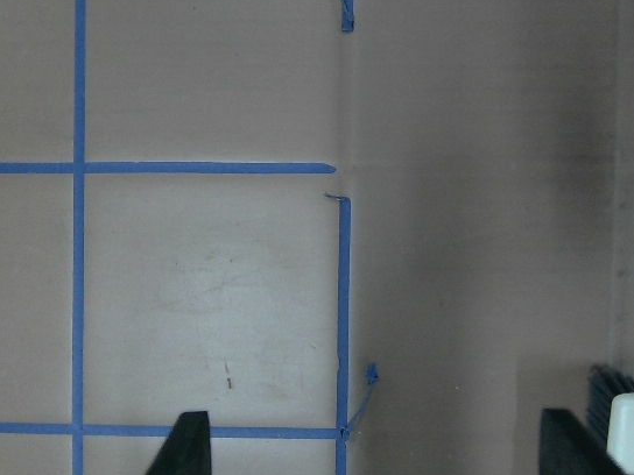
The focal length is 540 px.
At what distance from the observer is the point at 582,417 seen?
1.560ft

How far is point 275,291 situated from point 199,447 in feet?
1.154

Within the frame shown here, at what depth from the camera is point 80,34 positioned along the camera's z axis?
1.614 feet

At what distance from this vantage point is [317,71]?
48.0 cm

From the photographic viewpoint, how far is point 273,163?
1.587 feet

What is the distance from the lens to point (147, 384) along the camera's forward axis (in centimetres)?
49.8

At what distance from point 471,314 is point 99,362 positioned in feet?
1.108

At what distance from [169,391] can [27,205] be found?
0.697 ft

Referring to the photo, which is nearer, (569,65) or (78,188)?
(569,65)

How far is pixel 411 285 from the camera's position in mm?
480

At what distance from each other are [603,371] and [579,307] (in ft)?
0.197

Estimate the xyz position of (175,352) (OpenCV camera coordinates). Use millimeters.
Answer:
(-128, 104, 495)

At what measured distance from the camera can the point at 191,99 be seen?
1.599 feet

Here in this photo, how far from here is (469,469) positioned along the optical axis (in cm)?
48.2

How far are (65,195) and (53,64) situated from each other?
11.9 cm

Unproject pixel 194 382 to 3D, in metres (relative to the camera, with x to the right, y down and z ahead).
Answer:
(-0.111, 0.131, 0.495)

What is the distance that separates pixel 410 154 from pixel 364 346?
177 mm

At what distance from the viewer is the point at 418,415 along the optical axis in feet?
1.585

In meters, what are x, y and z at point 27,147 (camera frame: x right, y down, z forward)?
(-0.262, -0.082, 0.498)
